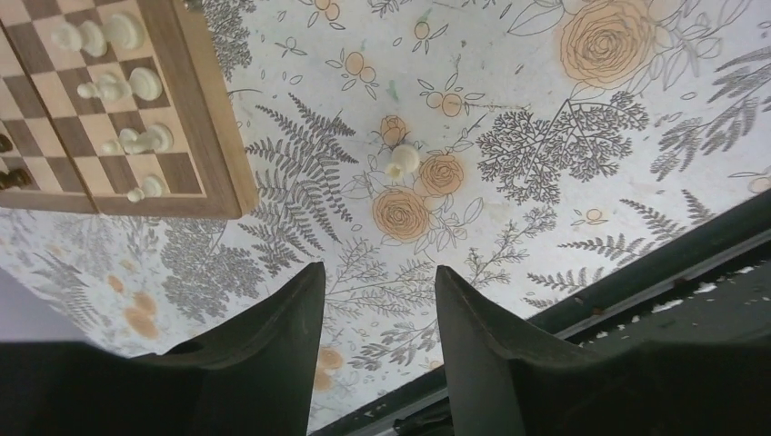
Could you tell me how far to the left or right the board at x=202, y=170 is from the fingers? 126 mm to the left
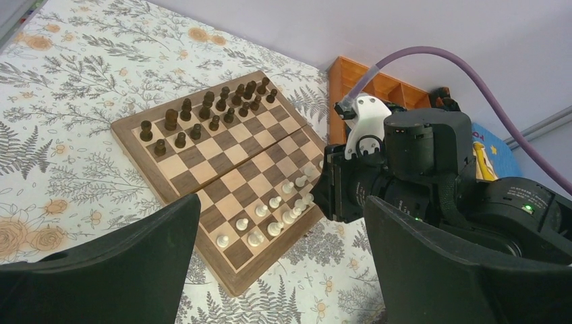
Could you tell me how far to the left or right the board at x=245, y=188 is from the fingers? 61 mm to the left
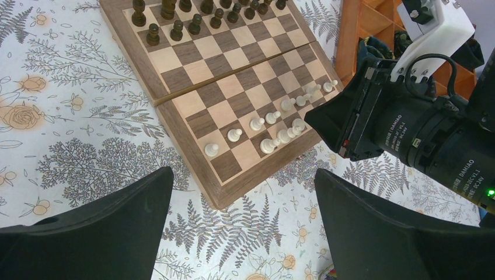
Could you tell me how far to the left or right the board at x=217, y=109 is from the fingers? 38 mm to the left
